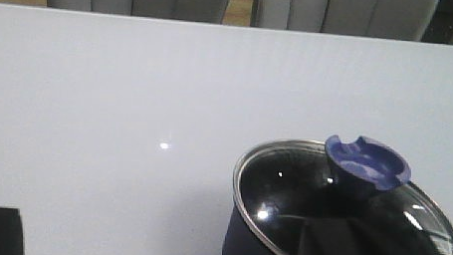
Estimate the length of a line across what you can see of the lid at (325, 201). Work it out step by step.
Physical size ≈ 16.6 cm
Edges: (234, 195), (439, 209)
Apparent size = √((439 - 234)² + (209 - 195)²) = 205 px
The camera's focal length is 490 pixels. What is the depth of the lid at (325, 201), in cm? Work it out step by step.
Distance from the camera = focal length · physical size / apparent size = 490 · 16.6 / 205 = 39.7 cm
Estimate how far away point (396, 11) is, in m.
1.282
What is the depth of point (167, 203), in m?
0.486
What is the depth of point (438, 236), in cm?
36.6
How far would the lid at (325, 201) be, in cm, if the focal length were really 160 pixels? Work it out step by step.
Distance from the camera = focal length · physical size / apparent size = 160 · 16.6 / 205 = 13.0 cm
